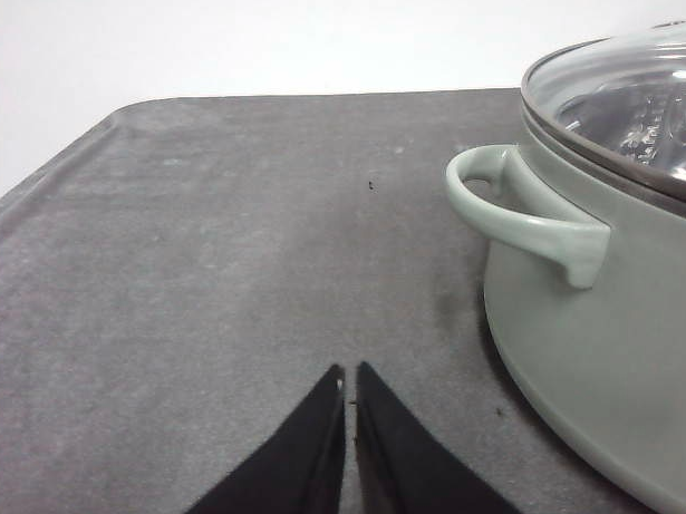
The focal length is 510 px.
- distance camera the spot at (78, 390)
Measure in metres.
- It's about 0.29 metres away.
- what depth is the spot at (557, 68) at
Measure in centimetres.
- It's roughly 25 centimetres from the lens.
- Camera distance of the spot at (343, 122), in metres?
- Estimated at 0.63 metres.
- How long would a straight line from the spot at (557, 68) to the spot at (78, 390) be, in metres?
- About 0.31 metres.
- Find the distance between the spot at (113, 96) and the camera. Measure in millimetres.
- The spot at (113, 96) sits about 736 millimetres away.
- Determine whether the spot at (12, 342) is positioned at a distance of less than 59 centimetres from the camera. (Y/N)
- Y.
